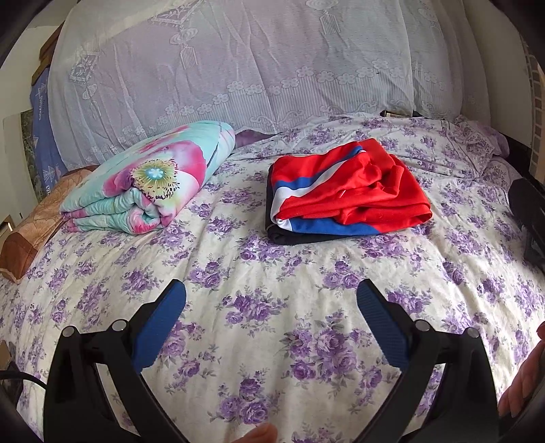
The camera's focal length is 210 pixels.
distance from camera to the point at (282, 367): 0.148 meters
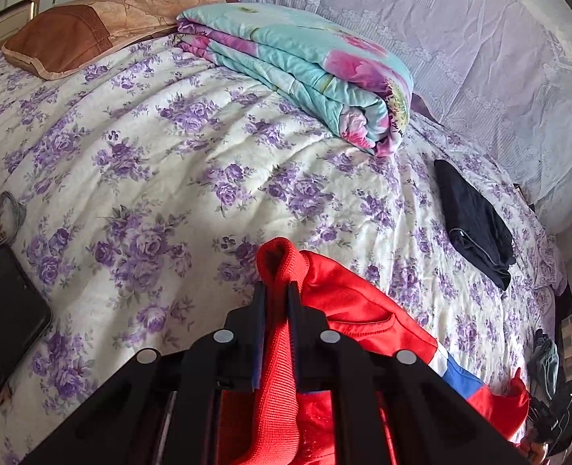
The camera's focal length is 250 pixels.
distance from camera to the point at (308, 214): 0.227 meters
